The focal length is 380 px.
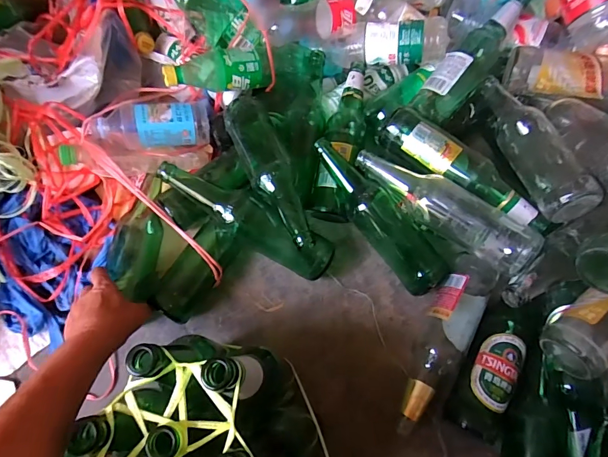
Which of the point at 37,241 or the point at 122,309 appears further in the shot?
the point at 37,241

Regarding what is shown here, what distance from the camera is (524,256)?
47.5cm

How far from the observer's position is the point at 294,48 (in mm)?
671

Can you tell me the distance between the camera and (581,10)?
530 mm

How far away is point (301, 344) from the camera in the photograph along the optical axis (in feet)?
1.81

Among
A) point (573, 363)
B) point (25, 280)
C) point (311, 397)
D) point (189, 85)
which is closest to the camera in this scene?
point (573, 363)

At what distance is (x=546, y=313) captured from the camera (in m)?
0.50

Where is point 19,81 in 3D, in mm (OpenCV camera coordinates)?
(-468, -239, 643)

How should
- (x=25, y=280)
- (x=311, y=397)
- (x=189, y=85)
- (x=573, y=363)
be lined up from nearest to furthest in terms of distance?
(x=573, y=363)
(x=311, y=397)
(x=25, y=280)
(x=189, y=85)

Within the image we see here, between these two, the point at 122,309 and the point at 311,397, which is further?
the point at 311,397

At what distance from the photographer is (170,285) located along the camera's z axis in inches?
21.20

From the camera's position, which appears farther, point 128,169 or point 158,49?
point 158,49

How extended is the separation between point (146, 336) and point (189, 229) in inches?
6.72

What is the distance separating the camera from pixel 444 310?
495 millimetres

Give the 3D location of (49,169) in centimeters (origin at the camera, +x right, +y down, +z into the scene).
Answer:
(-39.1, -8.9, 59.4)

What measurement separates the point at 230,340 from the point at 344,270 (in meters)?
0.20

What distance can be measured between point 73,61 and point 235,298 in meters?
0.45

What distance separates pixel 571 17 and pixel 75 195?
0.78m

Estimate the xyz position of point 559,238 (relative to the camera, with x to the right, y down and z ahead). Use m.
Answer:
(0.331, 0.013, 0.485)

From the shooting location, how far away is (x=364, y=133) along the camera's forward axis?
0.62 meters

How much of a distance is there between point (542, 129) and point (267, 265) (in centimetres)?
45.8

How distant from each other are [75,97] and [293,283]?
44.6cm

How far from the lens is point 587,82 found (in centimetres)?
54.4
